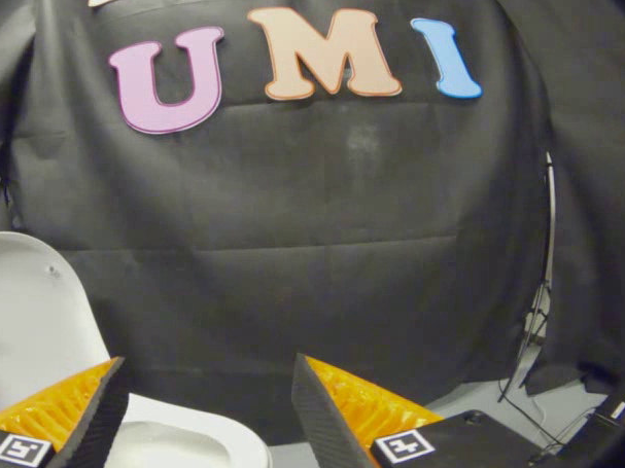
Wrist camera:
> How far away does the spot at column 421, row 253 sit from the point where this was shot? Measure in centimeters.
87 centimetres.
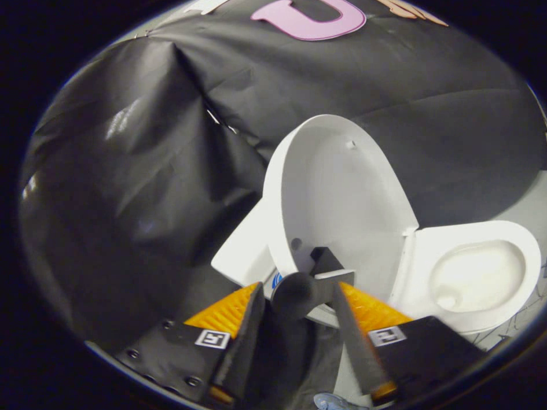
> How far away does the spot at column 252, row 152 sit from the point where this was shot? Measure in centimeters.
61 centimetres.
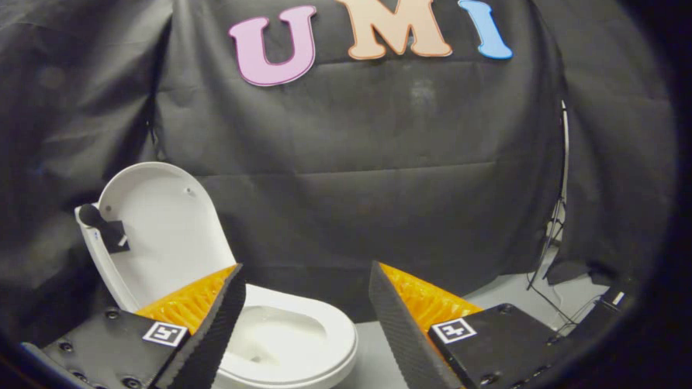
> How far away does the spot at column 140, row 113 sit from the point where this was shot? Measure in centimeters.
67 centimetres.
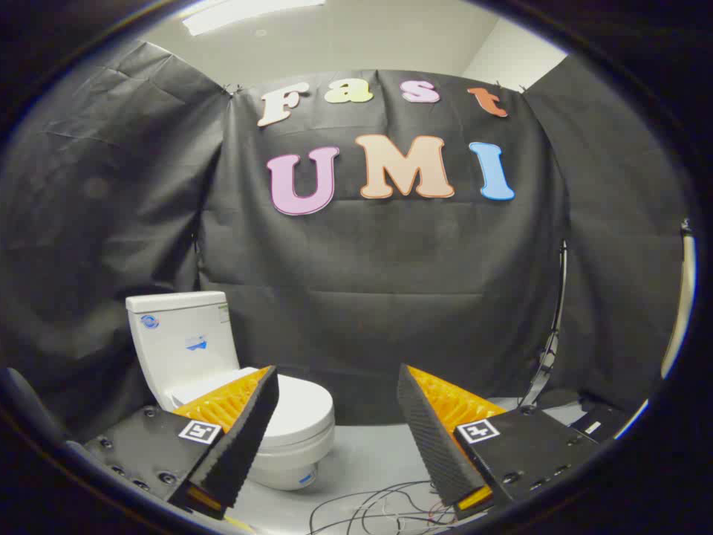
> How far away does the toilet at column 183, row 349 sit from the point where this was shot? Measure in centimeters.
55 centimetres.
